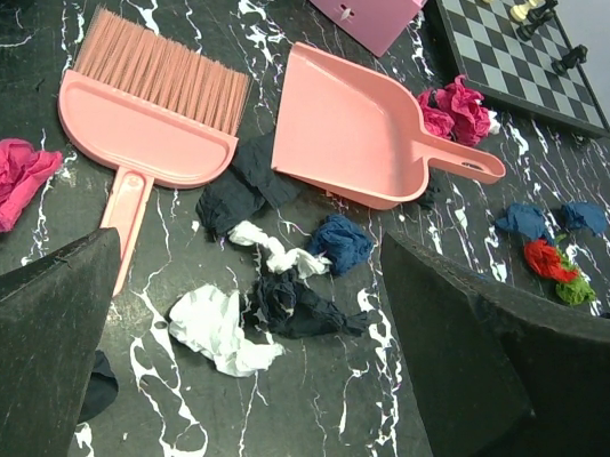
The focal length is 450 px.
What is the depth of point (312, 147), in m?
0.36
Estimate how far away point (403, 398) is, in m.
0.31
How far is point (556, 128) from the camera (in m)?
0.60
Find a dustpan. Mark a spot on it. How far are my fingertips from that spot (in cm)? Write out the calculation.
Where the fingertips would meet: at (249, 241), depth: about 14.9 cm
Dustpan: at (351, 137), depth: about 39.0 cm
Ahead = object depth - fingertip depth = 39.0 - 14.9 = 24.1 cm
Right of the fingertips: about 8.5 cm
Down from the fingertips: about -6.1 cm
Distance = sqrt(ahead^2 + right^2 + down^2) = sqrt(24.1^2 + 8.5^2 + (-6.1)^2) = 26.3 cm
